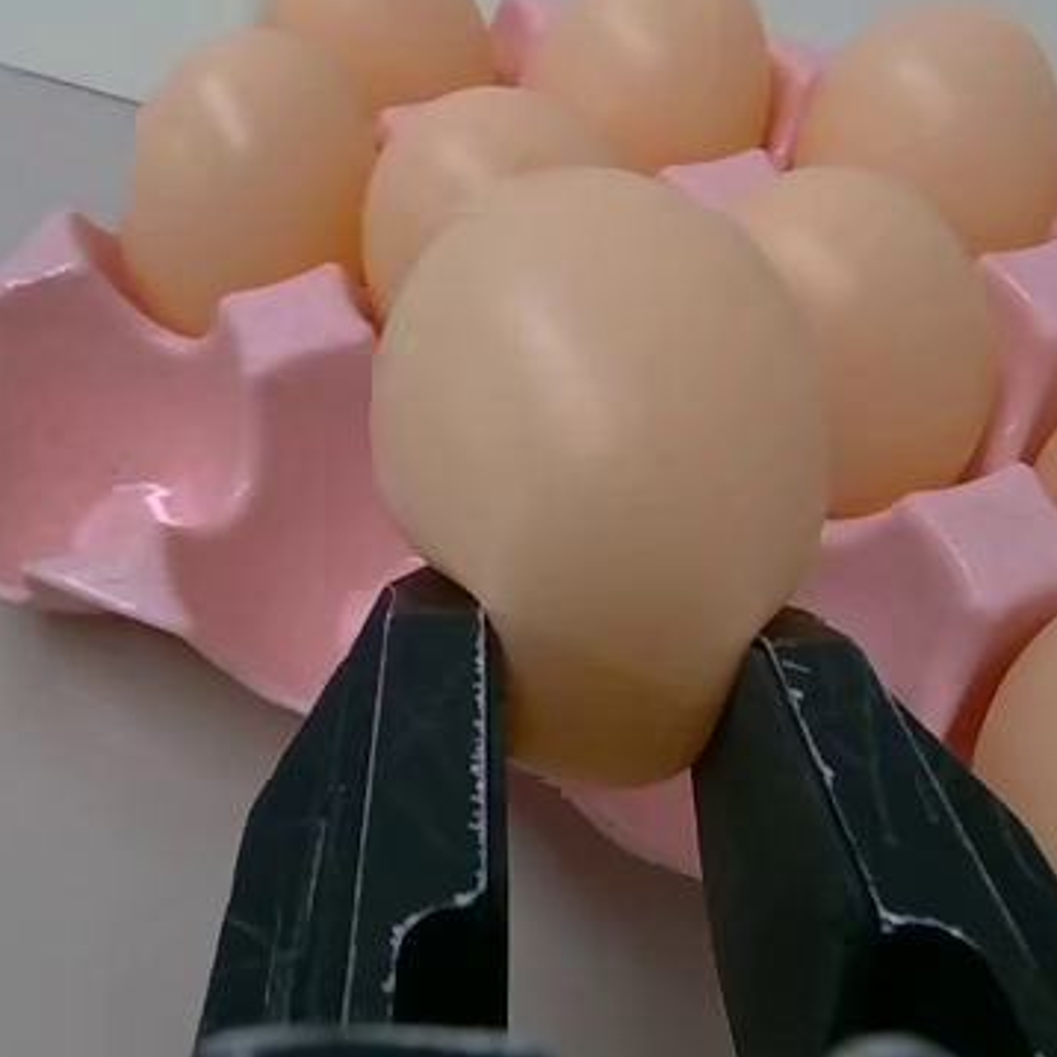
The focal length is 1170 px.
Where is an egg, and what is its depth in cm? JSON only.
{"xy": [603, 441], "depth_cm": 8.2}
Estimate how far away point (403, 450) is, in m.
0.09
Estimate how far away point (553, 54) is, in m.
0.19
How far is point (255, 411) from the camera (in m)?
0.16
